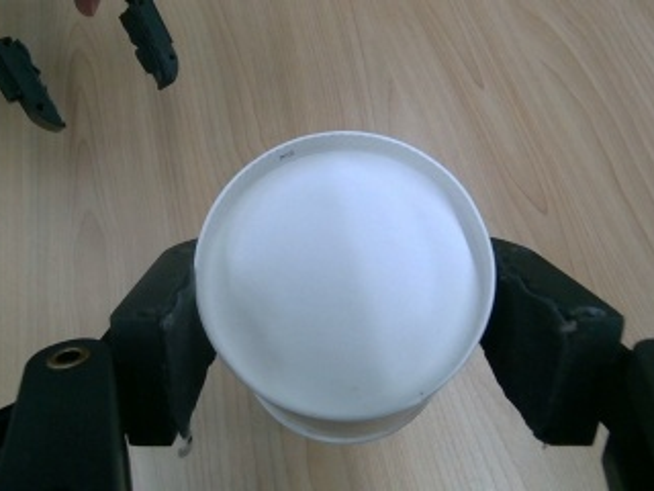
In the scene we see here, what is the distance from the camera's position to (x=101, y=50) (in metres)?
0.341

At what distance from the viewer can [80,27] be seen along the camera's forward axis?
35.0 centimetres

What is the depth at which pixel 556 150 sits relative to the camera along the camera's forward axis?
0.951 feet

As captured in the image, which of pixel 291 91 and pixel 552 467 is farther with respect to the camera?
pixel 291 91

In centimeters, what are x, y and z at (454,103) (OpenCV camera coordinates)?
(8.7, -9.7, 30.6)

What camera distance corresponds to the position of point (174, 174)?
0.300m

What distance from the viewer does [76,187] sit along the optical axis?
301 mm

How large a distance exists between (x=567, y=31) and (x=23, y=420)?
38.1 cm

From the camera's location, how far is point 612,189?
27.9cm

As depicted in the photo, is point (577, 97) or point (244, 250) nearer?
point (244, 250)

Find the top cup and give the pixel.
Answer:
[346,277]

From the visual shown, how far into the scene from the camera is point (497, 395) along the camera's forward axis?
0.243 metres

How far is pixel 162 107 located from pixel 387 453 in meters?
0.273

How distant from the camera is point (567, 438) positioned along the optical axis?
76mm

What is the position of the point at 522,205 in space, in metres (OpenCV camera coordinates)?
(0.120, -0.025, 0.278)

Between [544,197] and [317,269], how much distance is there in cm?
24.3

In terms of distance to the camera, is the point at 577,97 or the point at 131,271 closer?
the point at 131,271

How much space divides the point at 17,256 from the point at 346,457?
0.246 metres
